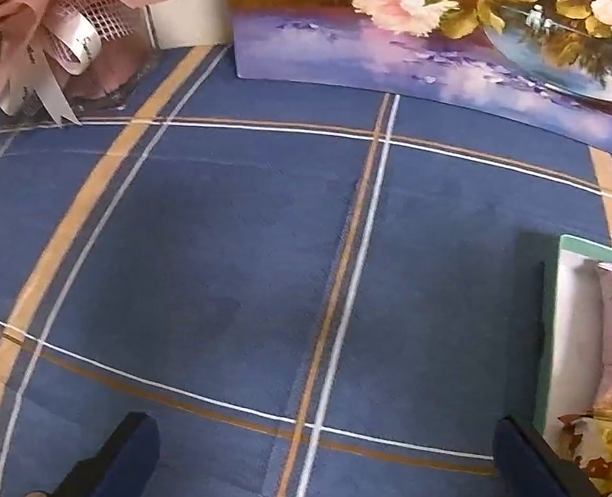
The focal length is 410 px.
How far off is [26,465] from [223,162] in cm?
26.5

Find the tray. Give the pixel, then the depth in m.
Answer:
[546, 350], 0.191 m

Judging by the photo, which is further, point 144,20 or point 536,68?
point 144,20

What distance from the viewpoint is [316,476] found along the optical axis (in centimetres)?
18.2

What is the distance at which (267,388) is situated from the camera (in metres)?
0.211

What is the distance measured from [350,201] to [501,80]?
185mm

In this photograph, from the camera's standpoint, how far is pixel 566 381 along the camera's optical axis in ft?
0.632

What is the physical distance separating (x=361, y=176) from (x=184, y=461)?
0.224 meters

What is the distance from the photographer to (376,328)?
0.743ft

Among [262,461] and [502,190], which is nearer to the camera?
[262,461]

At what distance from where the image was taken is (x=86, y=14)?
25.7cm

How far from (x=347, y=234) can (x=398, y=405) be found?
0.115 metres

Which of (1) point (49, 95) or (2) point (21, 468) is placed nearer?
(2) point (21, 468)

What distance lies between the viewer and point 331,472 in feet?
0.600

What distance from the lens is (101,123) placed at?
1.210ft

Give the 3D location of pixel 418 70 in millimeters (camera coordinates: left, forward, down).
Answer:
(-97, 328, -161)

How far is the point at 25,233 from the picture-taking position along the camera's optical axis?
0.296 metres

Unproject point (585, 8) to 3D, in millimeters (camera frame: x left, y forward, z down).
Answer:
(-221, 229, -208)
